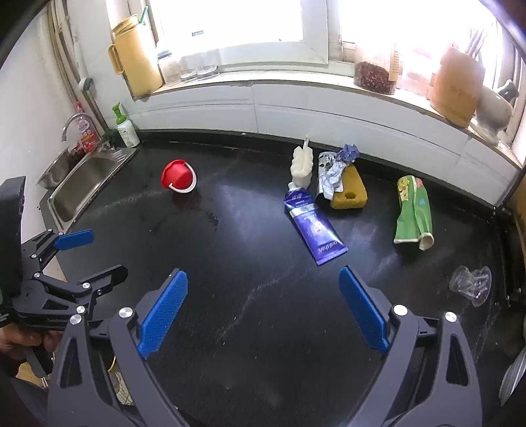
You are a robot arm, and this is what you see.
**Question:** Tell me which of the black countertop at (249, 262) and the green-capped soap bottle at (126, 130) sits nearer to the lens.
**Answer:** black countertop

**Question:** how wide is the white squeezed bottle at (301, 167), more than 60 millimeters?
**Answer:** nope

**Question:** Quick one: the small red bucket at (177, 179) or the blue tube at (315, 226), which is farther out from the camera?
**Answer:** small red bucket

**Question:** Please compute the straight-line distance between the green-capped soap bottle at (126, 130) and the small red bucket at (177, 179). Report lengths in millimetres.
**Answer:** 428

**Question:** How far back from the lens is the yellow sponge at (348, 192) in millimetres?
**Answer:** 324

